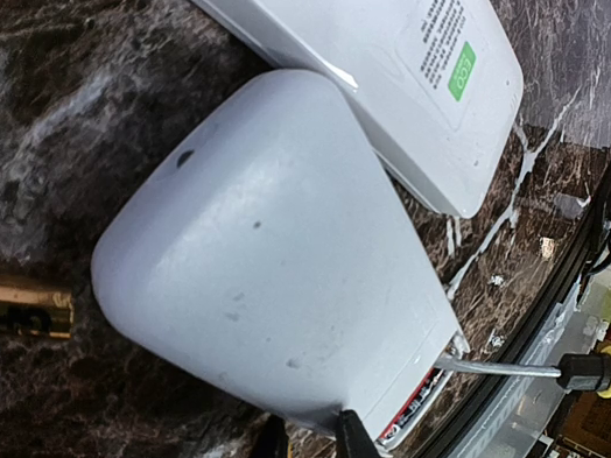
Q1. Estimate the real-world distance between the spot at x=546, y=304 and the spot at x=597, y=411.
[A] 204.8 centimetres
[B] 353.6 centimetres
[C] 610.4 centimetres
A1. C

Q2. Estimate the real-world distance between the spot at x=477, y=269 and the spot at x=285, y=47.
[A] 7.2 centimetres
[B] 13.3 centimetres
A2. B

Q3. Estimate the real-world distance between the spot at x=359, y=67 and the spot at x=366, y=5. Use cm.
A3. 1.2 centimetres

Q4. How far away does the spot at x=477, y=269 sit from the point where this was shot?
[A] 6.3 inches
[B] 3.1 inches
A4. A

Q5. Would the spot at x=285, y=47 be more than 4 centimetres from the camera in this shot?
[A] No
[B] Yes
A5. B

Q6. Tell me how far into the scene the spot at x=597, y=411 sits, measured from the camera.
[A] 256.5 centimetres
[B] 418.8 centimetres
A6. B

